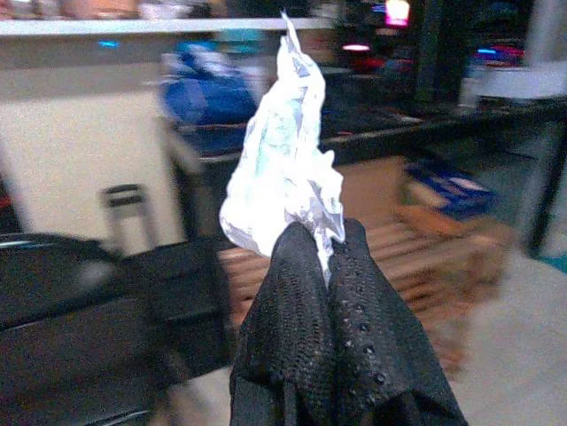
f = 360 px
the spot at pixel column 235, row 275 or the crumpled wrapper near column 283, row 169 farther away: the spot at pixel column 235, row 275
